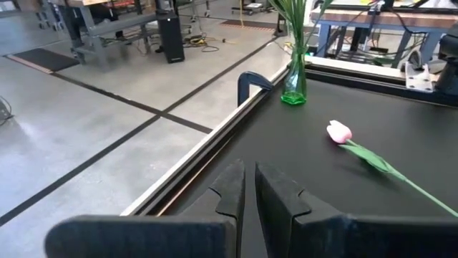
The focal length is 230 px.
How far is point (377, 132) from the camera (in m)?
0.437
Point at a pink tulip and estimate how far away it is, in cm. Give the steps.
Position in the image: (339, 132)
Opposite edges: (328, 126), (349, 139)
Size in the image = √((349 − 328)² + (139 − 126)²) = 25 px
Actual size ≈ 4.3 cm
Depth = focal length × actual size ÷ size in the image = 230 × 4.3 ÷ 25 = 39.6 cm
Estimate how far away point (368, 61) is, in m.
2.316
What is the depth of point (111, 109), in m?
2.296
